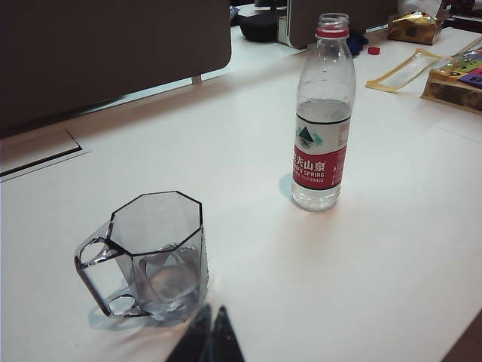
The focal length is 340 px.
Moving the small red cap near (373,50) over to the mug requires a horizontal shift in the frame to the left.
the depth move for the mug to reach the small red cap near (373,50), relative to the camera, is farther
Judged by distance to the camera, the small red cap near (373,50) versus the bottle is farther.
